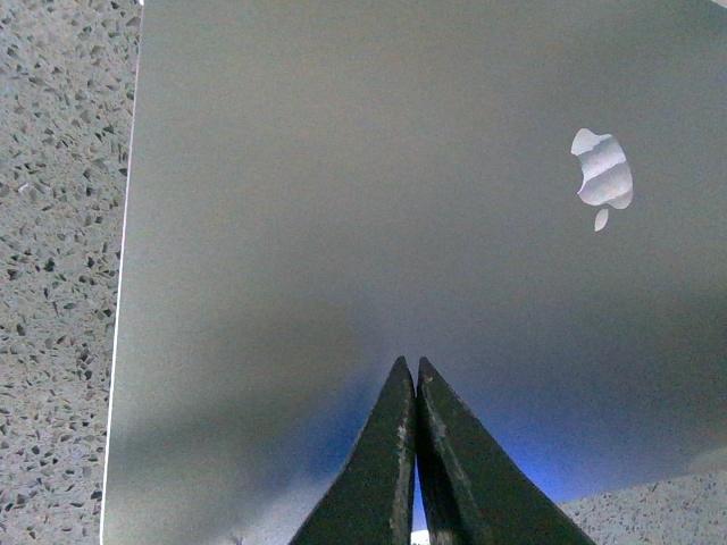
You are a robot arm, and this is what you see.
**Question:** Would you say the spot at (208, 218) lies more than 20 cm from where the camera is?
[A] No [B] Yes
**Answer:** A

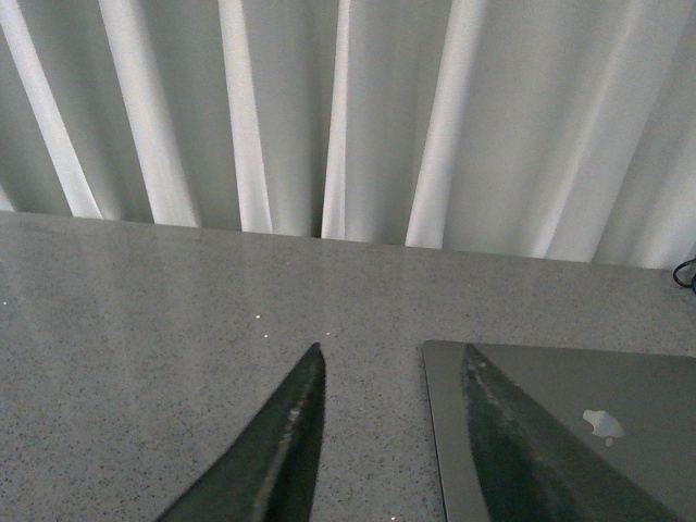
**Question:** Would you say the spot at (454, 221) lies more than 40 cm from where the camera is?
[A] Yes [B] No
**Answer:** A

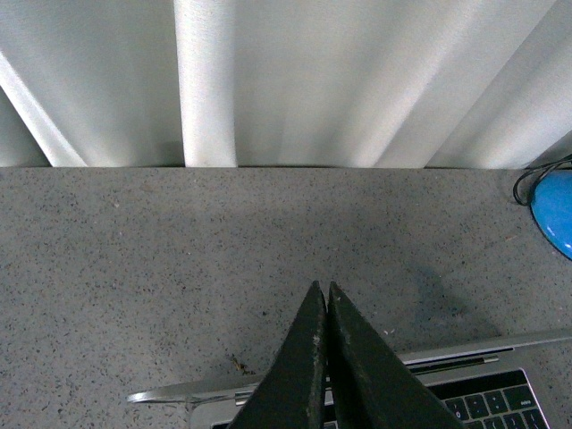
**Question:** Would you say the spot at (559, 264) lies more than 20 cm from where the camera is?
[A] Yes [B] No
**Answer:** A

